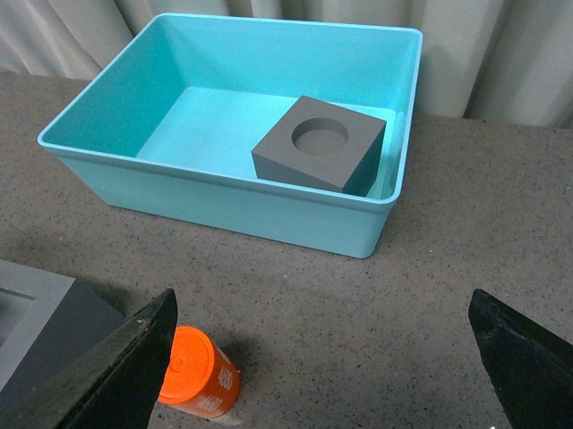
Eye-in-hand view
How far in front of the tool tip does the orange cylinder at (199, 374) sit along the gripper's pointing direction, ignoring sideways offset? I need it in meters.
0.059m
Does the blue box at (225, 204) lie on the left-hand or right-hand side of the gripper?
left
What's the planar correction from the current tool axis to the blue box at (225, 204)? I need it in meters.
left 0.062m / down 0.074m
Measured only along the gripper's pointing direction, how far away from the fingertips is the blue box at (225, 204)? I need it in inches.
7.8in
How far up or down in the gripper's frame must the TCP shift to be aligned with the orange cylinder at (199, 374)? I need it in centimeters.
down 11.4cm
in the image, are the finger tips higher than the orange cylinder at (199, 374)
yes
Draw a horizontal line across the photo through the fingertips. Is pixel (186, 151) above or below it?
above
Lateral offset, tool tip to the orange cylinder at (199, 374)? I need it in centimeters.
left 6.0cm
